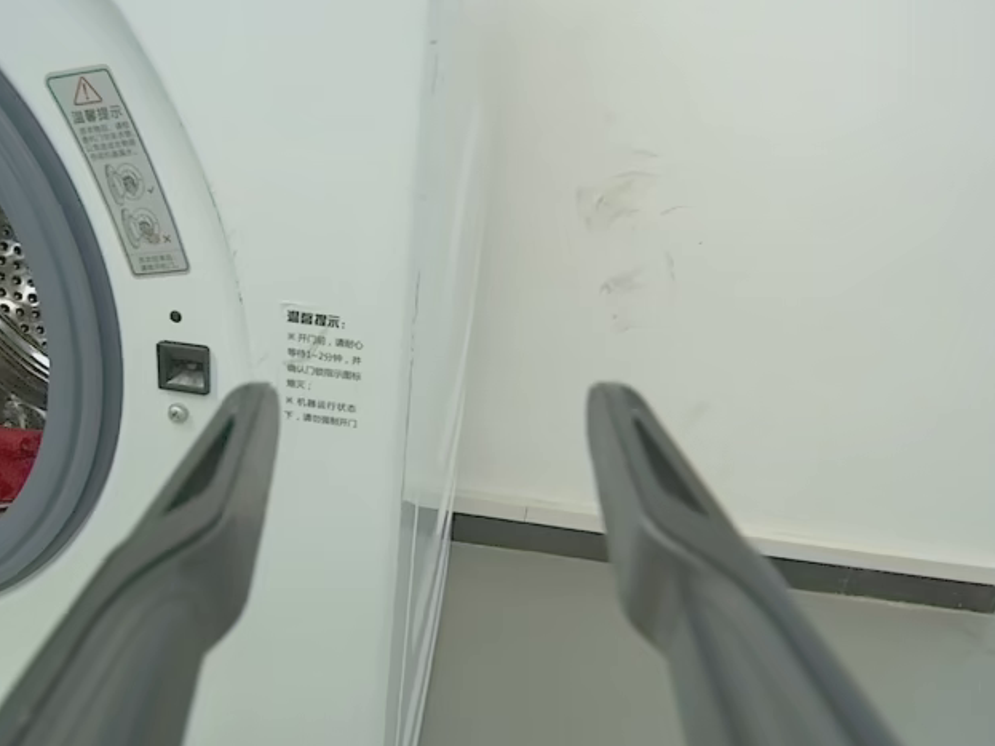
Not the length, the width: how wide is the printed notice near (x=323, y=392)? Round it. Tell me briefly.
Something like 3 centimeters.
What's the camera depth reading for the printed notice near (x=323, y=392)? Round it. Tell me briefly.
31 centimeters from the camera.
